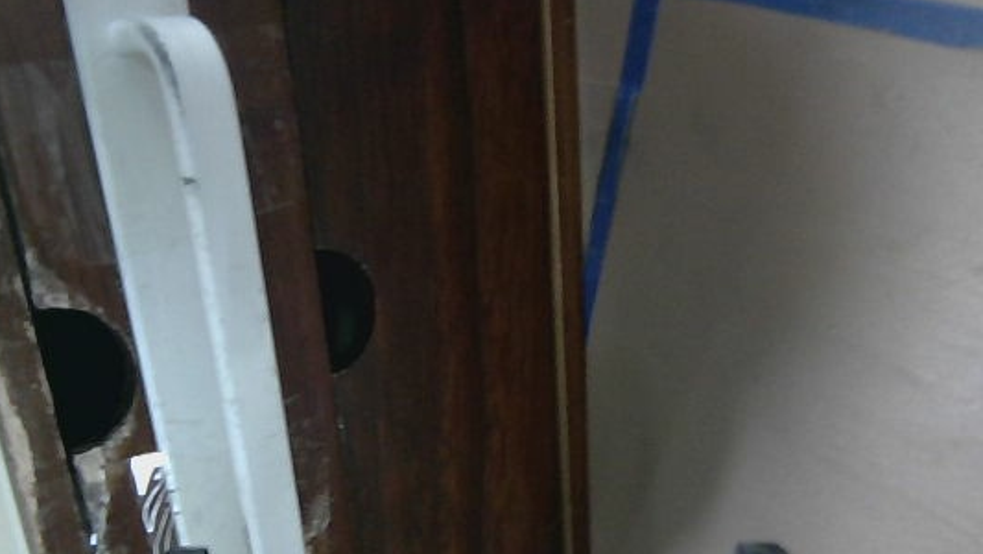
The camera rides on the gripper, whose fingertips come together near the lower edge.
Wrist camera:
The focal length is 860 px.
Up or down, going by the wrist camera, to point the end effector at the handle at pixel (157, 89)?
up
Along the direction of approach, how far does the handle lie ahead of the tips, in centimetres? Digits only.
6.4
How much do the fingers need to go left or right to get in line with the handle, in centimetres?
left 7.2
